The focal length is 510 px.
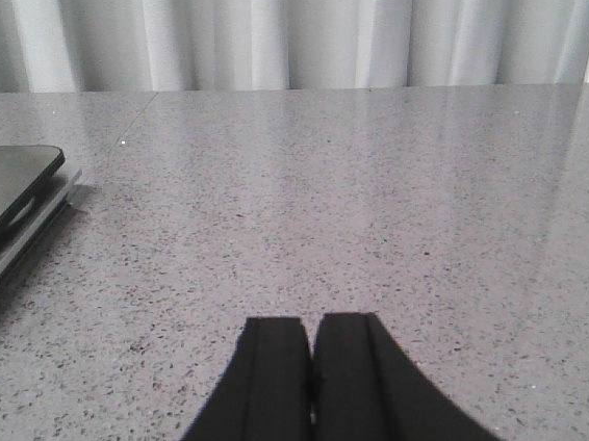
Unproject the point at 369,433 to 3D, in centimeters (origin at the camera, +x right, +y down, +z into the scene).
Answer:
(1.1, 3.1, 7.4)

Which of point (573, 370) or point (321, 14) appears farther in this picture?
point (321, 14)

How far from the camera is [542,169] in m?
0.42

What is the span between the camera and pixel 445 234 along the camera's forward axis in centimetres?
32.8

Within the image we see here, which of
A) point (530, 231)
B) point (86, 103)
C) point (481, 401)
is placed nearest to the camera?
point (481, 401)

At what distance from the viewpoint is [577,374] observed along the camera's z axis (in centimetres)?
22.0

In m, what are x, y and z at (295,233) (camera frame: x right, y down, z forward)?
(0.000, 0.008, 0.331)

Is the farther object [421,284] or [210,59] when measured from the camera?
[210,59]

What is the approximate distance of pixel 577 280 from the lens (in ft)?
0.93

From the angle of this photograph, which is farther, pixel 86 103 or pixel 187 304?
pixel 86 103

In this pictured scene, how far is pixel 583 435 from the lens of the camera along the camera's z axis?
19.3 centimetres

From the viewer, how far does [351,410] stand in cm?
7.9

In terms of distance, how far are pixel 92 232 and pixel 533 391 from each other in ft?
0.88

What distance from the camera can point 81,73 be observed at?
0.67m

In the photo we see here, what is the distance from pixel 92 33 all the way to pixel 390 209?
497mm

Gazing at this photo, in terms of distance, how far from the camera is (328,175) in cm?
41.7

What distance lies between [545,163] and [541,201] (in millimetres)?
80

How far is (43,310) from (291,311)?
0.412ft

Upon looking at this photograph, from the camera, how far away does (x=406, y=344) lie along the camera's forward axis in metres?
0.24

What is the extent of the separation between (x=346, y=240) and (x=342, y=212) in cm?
3.8

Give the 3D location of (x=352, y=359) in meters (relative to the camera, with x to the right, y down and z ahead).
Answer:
(0.010, 0.024, 0.091)

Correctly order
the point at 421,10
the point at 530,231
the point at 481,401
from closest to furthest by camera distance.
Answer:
the point at 481,401, the point at 530,231, the point at 421,10

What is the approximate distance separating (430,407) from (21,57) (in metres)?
0.74
